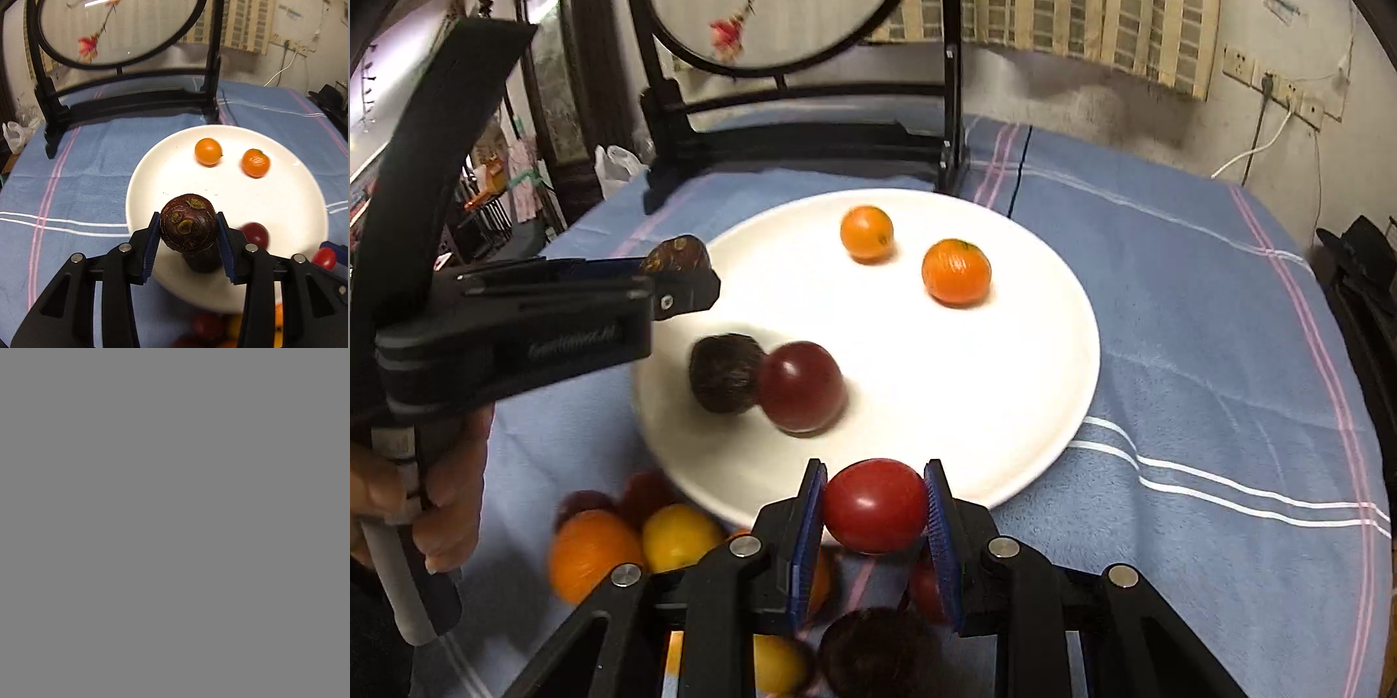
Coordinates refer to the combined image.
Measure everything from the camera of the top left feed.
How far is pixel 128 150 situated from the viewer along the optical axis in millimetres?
271

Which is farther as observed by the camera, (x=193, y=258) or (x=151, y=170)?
(x=151, y=170)

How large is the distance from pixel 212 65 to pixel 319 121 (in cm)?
39.9

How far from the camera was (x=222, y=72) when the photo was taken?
855mm

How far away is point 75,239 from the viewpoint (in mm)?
172

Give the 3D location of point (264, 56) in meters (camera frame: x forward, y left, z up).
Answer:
(0.720, -0.549, 0.750)

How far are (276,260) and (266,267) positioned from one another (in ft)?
0.050

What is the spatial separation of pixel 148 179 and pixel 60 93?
269mm

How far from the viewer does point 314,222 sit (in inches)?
5.90

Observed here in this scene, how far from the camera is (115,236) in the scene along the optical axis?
17.9 centimetres

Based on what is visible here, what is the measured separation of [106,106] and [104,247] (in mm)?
257

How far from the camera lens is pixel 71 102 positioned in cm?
41.6

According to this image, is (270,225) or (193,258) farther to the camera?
(270,225)

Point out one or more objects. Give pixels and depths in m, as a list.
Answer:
- dark purple wrinkled fruit (189, 224): 0.102 m
- white plate (292, 203): 0.188 m
- round embroidered screen (126, 96): 0.285 m

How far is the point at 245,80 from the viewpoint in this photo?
873 mm

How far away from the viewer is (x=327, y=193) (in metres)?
0.200

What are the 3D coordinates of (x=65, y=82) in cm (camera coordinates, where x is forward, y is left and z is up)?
(79.2, 74.0, 60.3)
